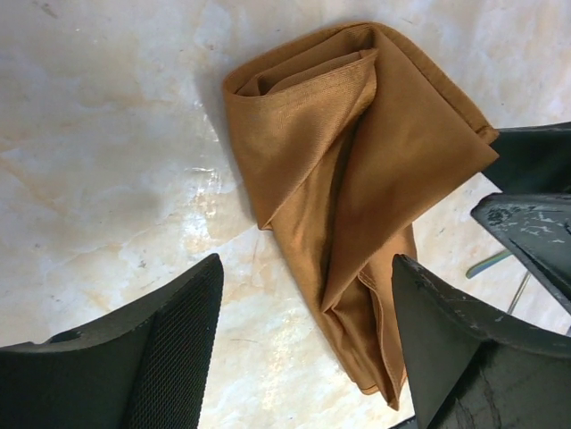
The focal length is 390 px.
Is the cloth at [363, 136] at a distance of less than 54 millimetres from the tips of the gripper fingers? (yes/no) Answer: no
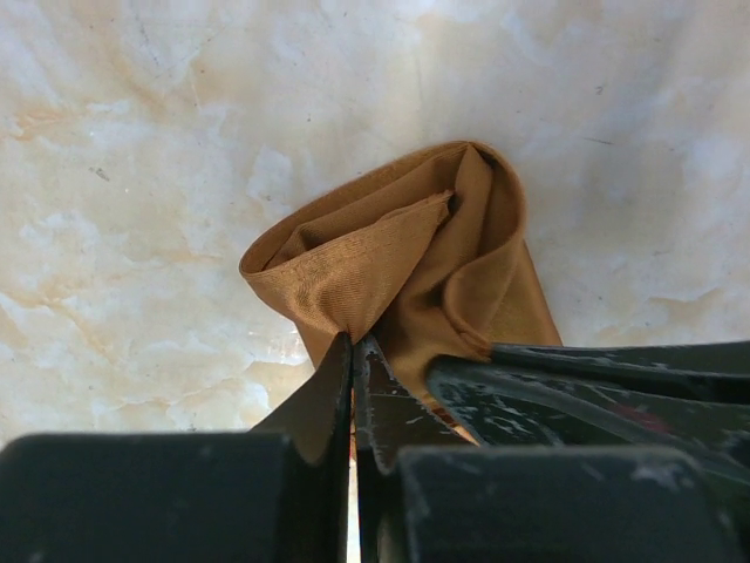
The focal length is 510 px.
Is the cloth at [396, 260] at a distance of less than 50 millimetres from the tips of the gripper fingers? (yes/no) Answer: yes
